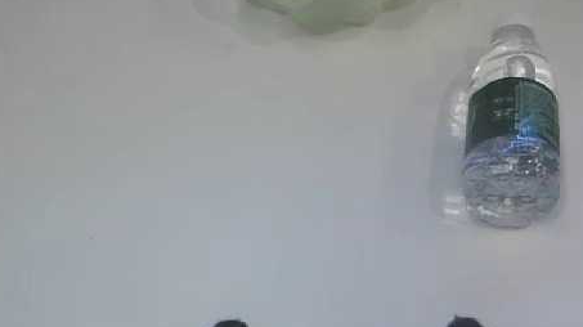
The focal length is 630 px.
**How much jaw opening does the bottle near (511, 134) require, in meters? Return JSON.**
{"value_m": 0.055}

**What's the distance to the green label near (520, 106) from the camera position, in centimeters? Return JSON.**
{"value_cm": 39.9}

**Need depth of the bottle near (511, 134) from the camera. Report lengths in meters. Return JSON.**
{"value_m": 0.386}

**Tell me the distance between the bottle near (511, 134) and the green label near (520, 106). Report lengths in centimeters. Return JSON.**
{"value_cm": 2.5}

